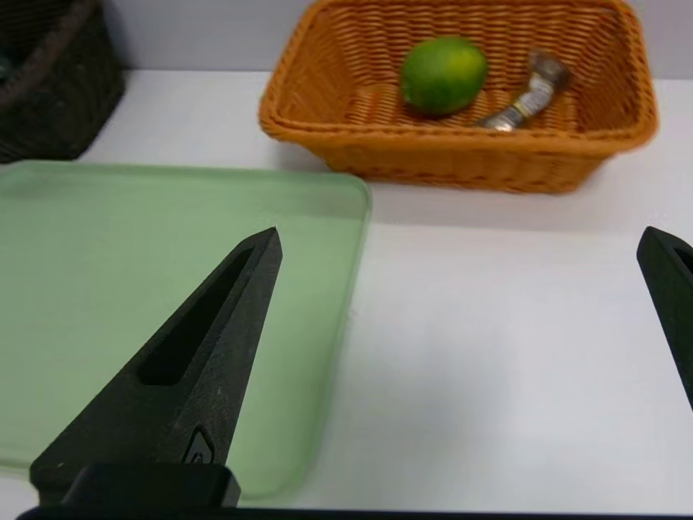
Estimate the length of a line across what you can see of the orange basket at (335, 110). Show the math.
Real size ≈ 29.4 cm
Edge pixels: (263, 96), (653, 96)
Size in pixels = 653 − 263 = 390 px
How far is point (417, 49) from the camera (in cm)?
41.2
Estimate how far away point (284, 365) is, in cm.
33.4
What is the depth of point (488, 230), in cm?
39.0
